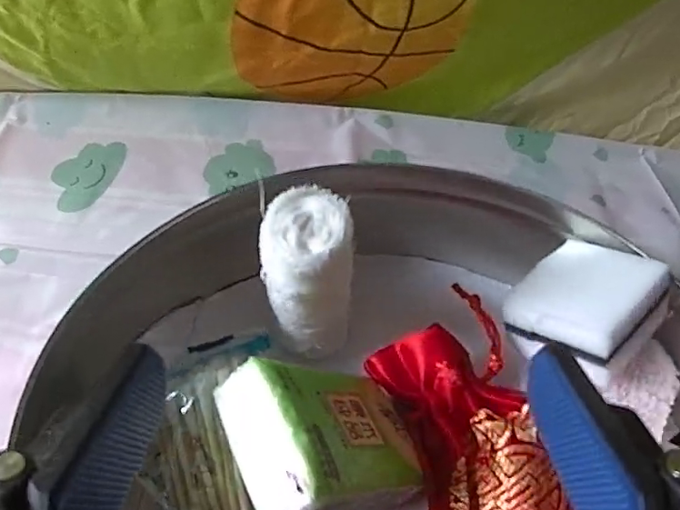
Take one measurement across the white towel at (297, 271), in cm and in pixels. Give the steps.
Actual size ~ 3.2 cm
Opposite edges: (261, 271), (352, 271)
Apparent size = 352 - 261 = 91 px
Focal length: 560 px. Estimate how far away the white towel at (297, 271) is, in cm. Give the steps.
Depth = focal length * actual size / apparent size = 560 * 3.2 / 91 = 19.7 cm
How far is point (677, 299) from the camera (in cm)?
21.3
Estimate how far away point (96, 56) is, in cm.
33.2
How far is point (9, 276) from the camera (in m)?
0.25
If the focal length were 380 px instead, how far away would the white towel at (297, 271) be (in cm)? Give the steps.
Depth = focal length * actual size / apparent size = 380 * 3.2 / 91 = 13.4 cm
